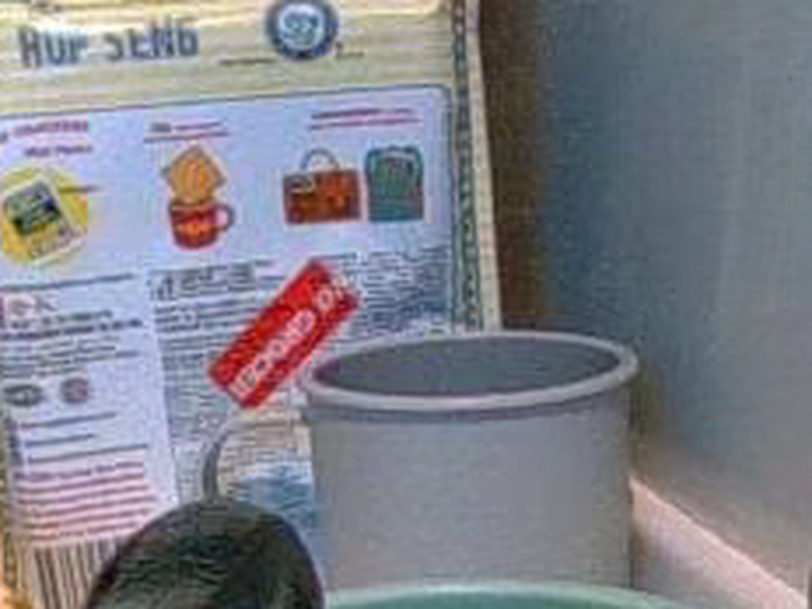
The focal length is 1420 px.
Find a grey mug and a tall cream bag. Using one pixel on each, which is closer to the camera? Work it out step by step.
Grey mug: pixel (463, 456), depth ~ 32.9 cm
Tall cream bag: pixel (201, 166), depth ~ 37.3 cm
Comparison: 32.9 < 37.3
Answer: grey mug
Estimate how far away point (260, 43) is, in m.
0.36
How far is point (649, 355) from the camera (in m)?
0.39
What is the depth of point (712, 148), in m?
0.33
